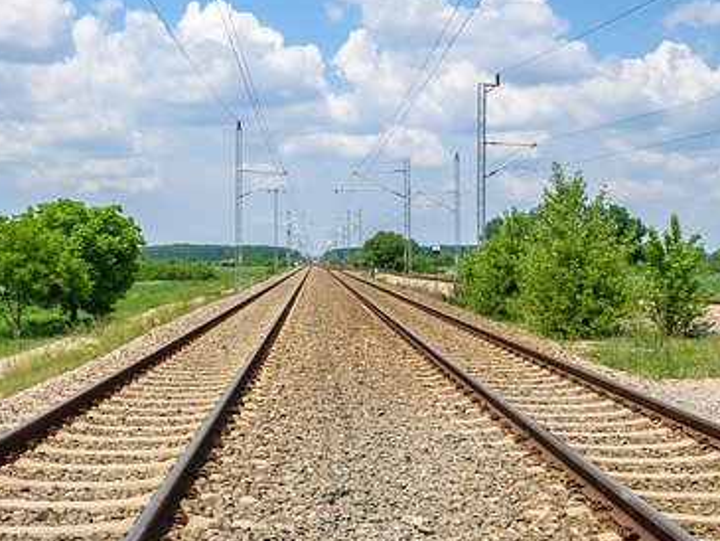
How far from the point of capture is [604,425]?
9717 millimetres

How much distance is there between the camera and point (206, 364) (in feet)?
50.4

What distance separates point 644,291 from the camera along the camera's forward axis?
20975 mm

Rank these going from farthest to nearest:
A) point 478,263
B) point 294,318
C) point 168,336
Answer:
point 478,263 > point 294,318 > point 168,336

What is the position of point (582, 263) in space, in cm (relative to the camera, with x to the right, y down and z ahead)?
(537, -17, 2197)

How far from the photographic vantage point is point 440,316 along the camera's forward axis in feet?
88.9

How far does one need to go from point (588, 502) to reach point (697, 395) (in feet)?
22.8

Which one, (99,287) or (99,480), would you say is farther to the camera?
(99,287)

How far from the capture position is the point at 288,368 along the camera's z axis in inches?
572

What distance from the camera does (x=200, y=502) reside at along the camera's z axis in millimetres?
6424

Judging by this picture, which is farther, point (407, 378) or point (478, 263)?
point (478, 263)

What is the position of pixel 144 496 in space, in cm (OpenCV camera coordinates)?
(-158, 166, 655)

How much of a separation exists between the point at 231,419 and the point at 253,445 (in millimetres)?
1260

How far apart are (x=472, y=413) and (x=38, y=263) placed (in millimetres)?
32808

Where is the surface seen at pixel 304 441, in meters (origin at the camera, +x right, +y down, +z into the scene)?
(-0.54, 1.66, 8.74)

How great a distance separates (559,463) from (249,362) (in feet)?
23.4

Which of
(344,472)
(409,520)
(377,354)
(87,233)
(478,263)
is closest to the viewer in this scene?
(409,520)

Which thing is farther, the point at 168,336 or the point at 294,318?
the point at 294,318

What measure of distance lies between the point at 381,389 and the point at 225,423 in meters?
3.33

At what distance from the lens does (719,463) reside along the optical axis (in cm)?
801

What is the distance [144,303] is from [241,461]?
2071 inches

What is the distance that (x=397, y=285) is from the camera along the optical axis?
2447 inches

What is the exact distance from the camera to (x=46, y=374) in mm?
15759
